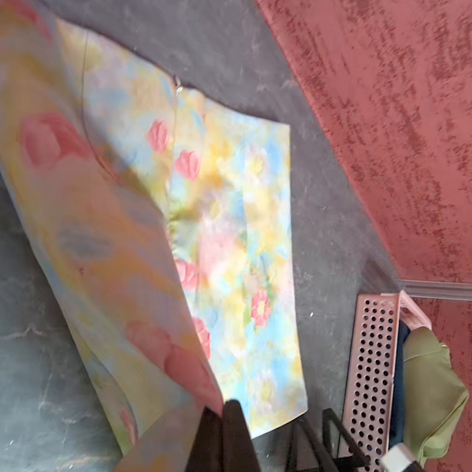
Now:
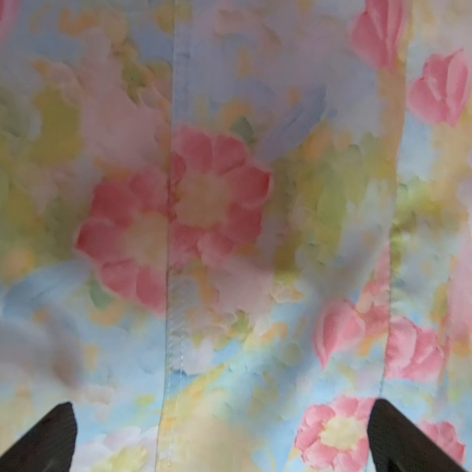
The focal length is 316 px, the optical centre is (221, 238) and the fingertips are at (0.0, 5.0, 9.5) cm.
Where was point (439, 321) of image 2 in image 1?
[195, 261]
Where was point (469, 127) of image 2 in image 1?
[200, 182]
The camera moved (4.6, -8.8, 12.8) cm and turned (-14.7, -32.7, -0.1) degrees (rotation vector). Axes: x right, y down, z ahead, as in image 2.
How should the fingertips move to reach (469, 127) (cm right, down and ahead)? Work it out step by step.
In image 1: (200, 182)
Lens distortion: small
Corrected for the turn = (200, 182) rotated by (14.7, 32.7, 0.1) degrees = (404, 74)
Shift in x = 404 - 469 = -65 px
Pixels from centre = 404 - 221 = 183 px
Depth = (focal length · move right - pixels from centre · move ahead) / shift = (316 · 4.6 - 183 · 12.8) / (-65) = (1453.6 - 2342.4) / (-65) = -888.8 / (-65) = 13.7 cm
Right of the camera ≈ 10.8 cm
Down from the camera ≈ -4.6 cm
Offset = (right, down, depth) - fingertips = (10.8, -4.6, 13.7) - (0.0, 5.0, 9.5) = (10.8, -9.6, 4.2) cm
Is that point where the fingertips would close? no
